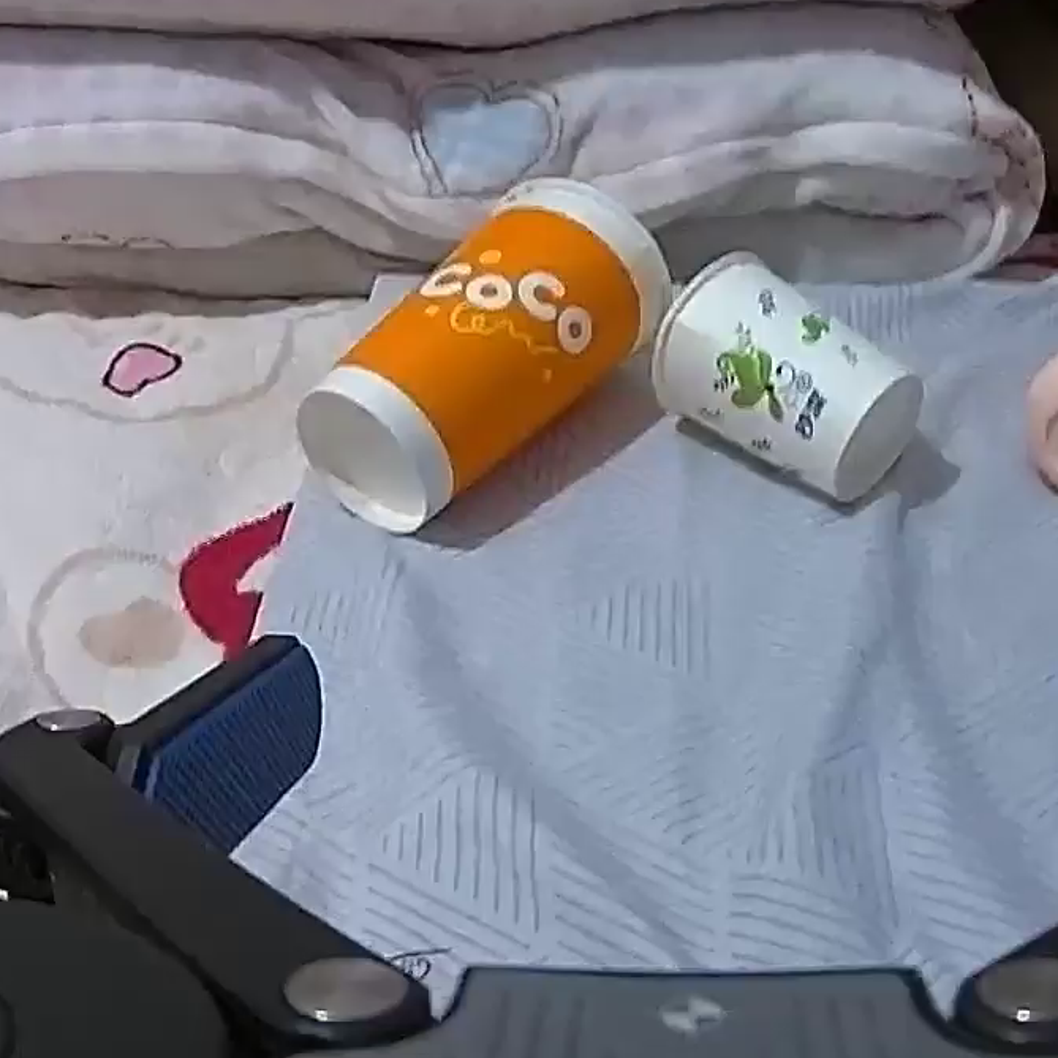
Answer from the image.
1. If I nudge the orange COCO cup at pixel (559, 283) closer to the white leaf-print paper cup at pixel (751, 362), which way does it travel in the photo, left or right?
right
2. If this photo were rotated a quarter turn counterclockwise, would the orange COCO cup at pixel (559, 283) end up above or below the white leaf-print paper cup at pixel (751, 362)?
below
